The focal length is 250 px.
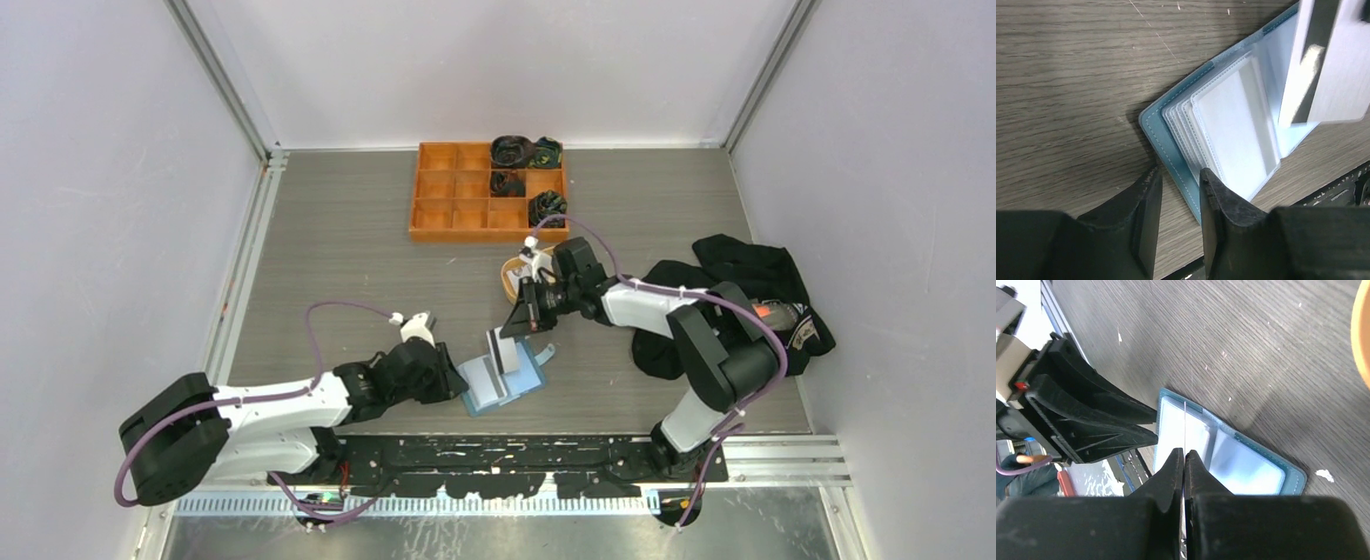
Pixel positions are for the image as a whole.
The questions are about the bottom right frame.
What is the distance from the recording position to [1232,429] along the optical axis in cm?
19.2

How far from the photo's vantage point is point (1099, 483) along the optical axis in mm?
517

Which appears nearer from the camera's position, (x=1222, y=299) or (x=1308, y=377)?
(x=1308, y=377)

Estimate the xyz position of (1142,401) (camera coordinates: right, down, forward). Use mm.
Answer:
(-50, -23, 308)

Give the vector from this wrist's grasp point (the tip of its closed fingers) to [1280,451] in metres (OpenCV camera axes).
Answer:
(0.064, 0.001, 0.015)

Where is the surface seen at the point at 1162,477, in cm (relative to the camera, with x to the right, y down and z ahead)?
(-0.8, 2.2, 9.6)

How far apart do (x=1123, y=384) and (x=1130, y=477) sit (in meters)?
0.138

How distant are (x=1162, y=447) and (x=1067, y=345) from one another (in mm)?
127

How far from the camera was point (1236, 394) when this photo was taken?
18.6 centimetres

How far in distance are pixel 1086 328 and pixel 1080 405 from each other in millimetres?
255

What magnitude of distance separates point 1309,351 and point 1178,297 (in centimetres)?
12.9

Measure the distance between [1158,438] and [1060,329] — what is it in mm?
433

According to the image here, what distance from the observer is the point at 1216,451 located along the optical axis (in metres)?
0.200

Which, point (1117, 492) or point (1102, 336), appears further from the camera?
point (1117, 492)

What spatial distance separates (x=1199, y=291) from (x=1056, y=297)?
17.83 inches

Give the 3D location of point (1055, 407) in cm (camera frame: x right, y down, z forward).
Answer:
(-9.8, -1.0, 19.5)

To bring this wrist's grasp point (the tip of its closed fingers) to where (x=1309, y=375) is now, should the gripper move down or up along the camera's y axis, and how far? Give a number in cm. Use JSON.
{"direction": "up", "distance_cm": 4.5}

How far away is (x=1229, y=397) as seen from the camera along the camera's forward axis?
7.58 inches

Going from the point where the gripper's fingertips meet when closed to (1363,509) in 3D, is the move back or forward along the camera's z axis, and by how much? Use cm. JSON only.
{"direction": "back", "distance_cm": 2.0}

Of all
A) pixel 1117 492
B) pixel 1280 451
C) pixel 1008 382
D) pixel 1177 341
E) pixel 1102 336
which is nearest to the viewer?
pixel 1280 451

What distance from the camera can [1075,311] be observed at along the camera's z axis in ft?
1.470

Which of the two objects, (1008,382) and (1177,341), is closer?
(1008,382)

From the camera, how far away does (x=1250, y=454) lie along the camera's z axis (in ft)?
0.572

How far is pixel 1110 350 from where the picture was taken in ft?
1.172

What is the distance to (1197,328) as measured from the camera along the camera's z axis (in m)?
0.207

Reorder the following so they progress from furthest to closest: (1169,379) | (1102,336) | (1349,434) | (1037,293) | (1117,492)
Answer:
(1037,293), (1117,492), (1102,336), (1169,379), (1349,434)

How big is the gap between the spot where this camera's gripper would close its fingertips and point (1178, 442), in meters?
0.079
